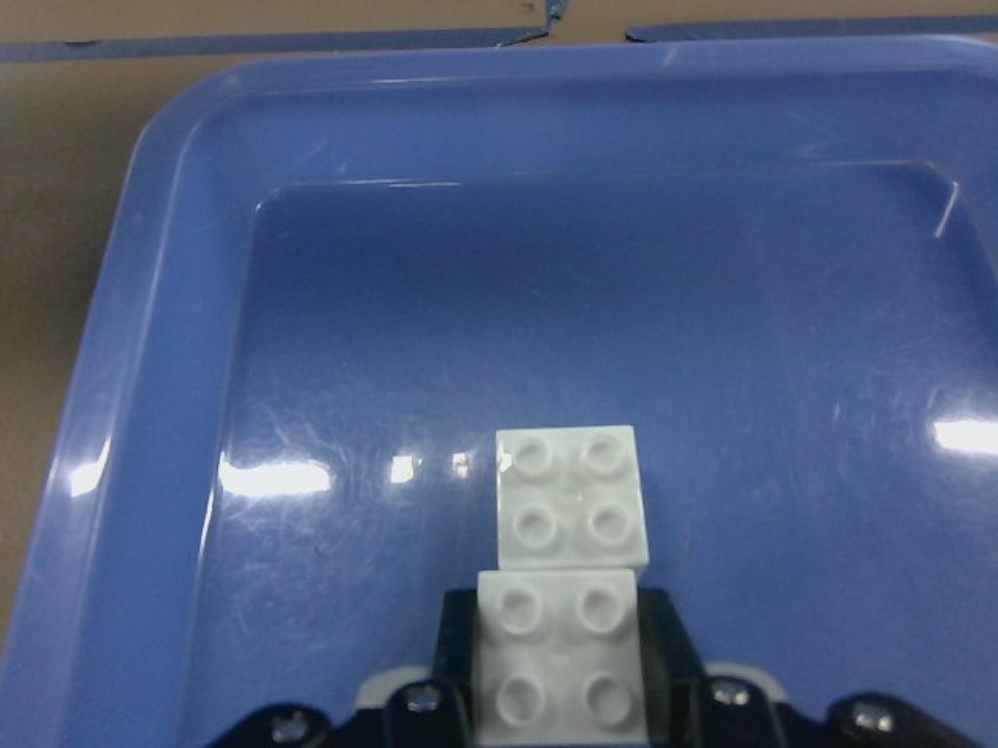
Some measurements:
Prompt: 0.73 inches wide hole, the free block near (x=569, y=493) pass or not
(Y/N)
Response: N

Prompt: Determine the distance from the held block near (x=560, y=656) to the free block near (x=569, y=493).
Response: 1.4 inches

